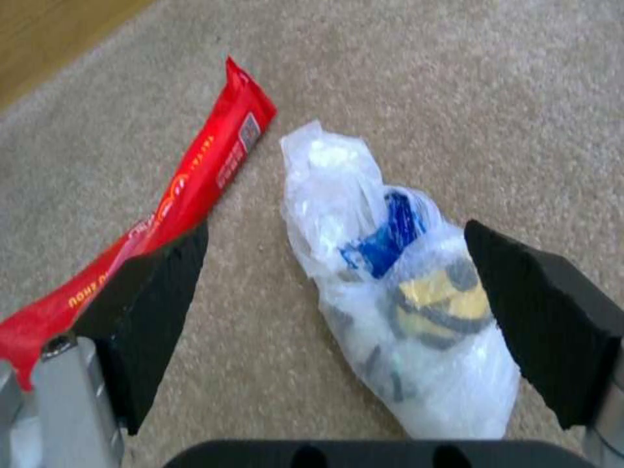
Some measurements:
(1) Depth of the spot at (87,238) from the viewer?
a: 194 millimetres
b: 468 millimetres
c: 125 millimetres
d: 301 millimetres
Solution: d: 301 millimetres
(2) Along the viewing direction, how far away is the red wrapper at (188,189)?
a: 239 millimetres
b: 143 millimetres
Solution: a: 239 millimetres
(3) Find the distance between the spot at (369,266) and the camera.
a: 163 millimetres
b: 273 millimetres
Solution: a: 163 millimetres
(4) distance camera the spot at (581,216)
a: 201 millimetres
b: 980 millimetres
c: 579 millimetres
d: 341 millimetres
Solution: a: 201 millimetres
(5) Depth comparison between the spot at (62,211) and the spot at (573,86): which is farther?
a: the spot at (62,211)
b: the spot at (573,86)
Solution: a: the spot at (62,211)
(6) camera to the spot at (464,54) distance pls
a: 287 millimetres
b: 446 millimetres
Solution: a: 287 millimetres
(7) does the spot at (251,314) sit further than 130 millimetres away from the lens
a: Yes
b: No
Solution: a: Yes
